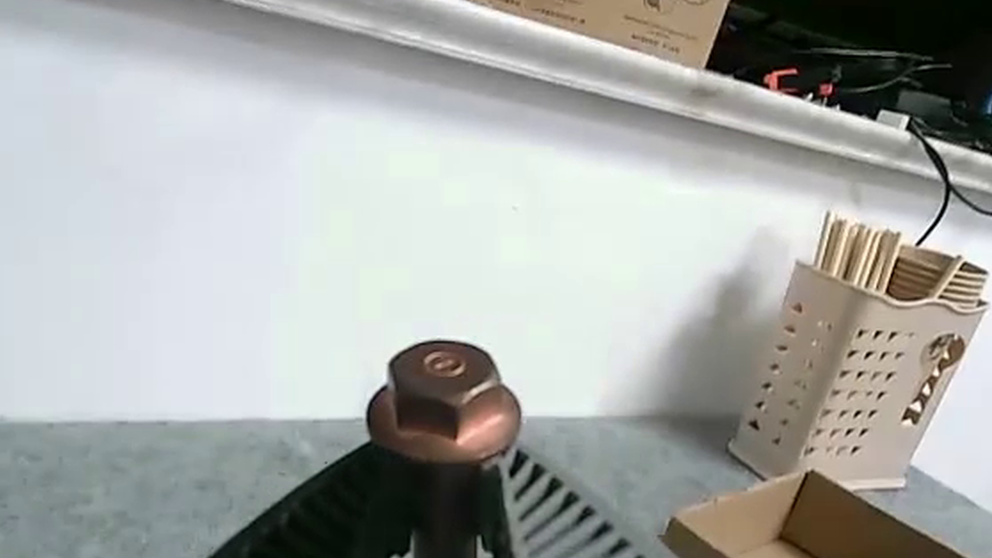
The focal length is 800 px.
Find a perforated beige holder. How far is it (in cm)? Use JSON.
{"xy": [857, 365], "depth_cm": 55.4}
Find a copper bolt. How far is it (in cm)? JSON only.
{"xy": [443, 411], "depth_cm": 10.2}
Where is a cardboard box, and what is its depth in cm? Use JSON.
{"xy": [779, 544], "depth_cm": 49.9}
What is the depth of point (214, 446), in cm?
45.1
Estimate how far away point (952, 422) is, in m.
0.833
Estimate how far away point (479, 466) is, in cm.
11.1
